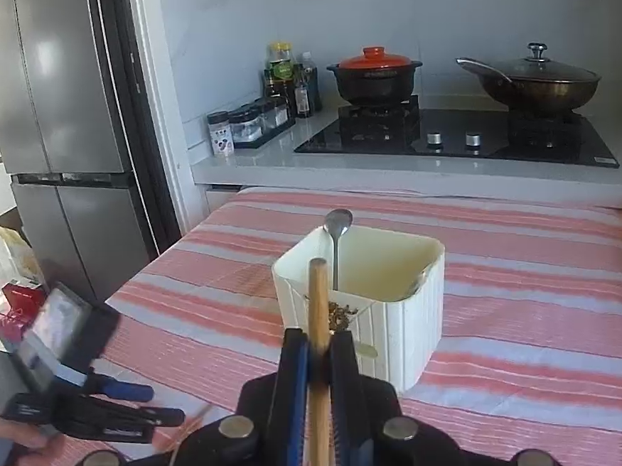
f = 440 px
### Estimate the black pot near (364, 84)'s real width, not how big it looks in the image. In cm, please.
About 20.1 centimeters

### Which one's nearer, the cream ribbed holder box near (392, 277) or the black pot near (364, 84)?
The cream ribbed holder box

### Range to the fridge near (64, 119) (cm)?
About 112.1 centimeters

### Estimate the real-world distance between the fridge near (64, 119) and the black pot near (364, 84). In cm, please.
About 87.2 centimeters

